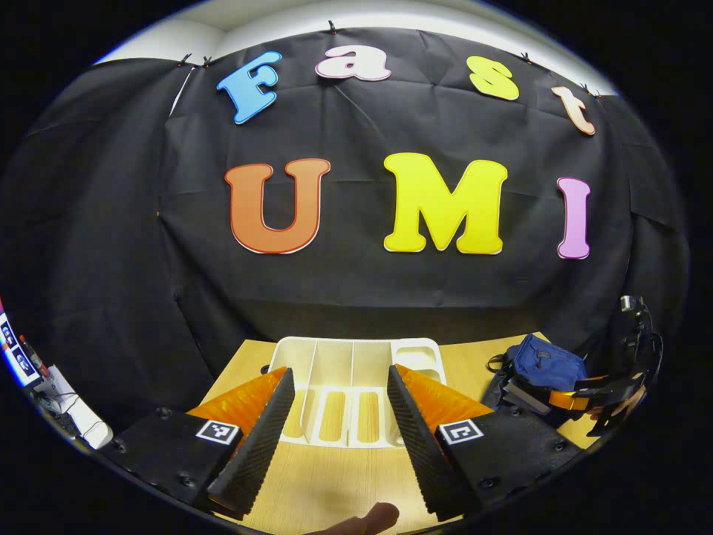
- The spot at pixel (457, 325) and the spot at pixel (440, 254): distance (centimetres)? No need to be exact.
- about 28 centimetres
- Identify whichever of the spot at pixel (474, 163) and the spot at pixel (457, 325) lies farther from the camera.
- the spot at pixel (457, 325)
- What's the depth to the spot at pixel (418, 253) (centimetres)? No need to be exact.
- about 64 centimetres
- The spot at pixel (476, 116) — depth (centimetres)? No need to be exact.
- about 50 centimetres
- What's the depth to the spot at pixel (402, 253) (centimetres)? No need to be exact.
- about 64 centimetres
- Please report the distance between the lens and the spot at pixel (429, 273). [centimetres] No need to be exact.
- about 66 centimetres
